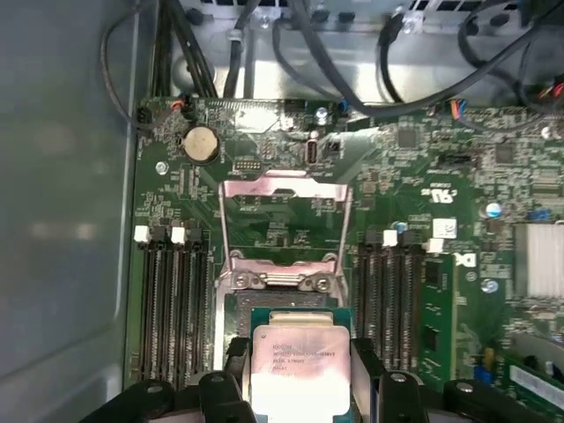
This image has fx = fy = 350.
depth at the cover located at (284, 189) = 8 inches
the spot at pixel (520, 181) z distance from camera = 8 inches
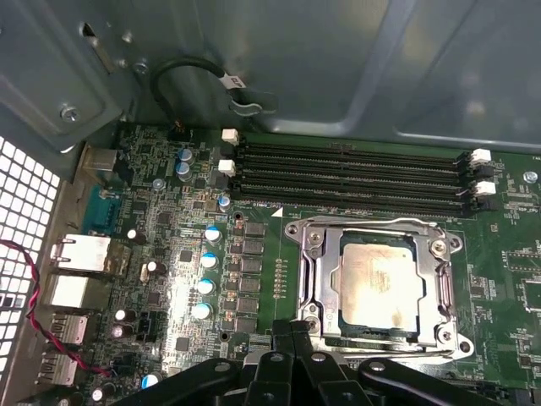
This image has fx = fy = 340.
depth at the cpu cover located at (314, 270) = 7 inches
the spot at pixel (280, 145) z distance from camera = 8 inches
